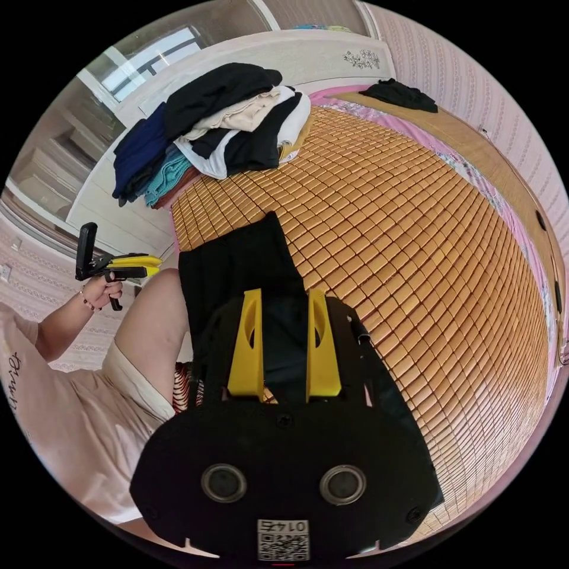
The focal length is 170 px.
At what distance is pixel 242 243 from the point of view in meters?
0.357

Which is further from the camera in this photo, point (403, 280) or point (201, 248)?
point (201, 248)

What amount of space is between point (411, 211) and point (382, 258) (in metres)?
0.162

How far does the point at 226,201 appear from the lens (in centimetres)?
42.6

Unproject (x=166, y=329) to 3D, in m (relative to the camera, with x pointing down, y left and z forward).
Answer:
(0.098, 0.288, 0.338)

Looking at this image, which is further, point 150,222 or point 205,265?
point 150,222

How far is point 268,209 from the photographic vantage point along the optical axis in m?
0.373

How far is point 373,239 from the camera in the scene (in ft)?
0.976

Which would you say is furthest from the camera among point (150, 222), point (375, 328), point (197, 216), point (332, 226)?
point (150, 222)

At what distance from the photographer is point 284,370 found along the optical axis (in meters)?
0.266

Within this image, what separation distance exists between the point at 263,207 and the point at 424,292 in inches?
15.77

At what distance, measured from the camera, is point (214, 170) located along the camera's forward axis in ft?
1.276

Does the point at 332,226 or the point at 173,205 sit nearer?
the point at 332,226

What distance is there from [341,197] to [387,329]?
297 millimetres

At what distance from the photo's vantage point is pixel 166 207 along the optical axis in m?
0.530

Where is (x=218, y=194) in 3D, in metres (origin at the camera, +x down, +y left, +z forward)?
(-0.295, 0.210, 0.447)

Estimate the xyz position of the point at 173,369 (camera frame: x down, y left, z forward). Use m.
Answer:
(0.199, 0.279, 0.331)

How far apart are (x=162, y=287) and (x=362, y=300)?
45.5 cm

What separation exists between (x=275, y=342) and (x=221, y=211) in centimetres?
37.3

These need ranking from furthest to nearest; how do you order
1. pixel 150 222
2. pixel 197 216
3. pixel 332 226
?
pixel 150 222 > pixel 197 216 > pixel 332 226

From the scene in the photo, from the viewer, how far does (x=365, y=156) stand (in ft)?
1.176

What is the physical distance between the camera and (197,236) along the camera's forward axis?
0.416 metres

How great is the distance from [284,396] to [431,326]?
294 mm
